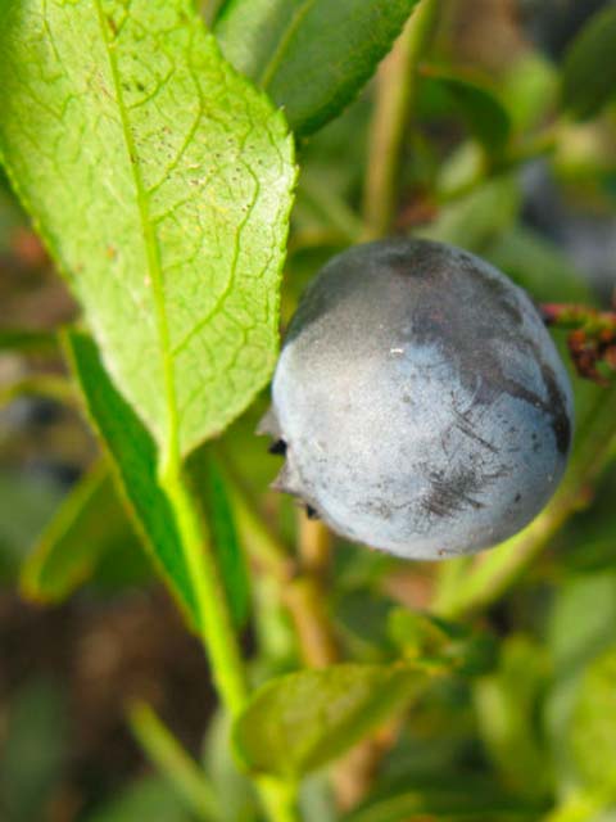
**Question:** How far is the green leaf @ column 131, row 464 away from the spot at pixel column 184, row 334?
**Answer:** approx. 0.9 centimetres

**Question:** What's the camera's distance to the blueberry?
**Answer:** approx. 6.2 centimetres

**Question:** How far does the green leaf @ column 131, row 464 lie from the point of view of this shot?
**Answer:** approx. 7.2 centimetres

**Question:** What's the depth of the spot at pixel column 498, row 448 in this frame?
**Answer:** approx. 6.3 centimetres

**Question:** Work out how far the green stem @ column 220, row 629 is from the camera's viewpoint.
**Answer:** approx. 7.4 centimetres

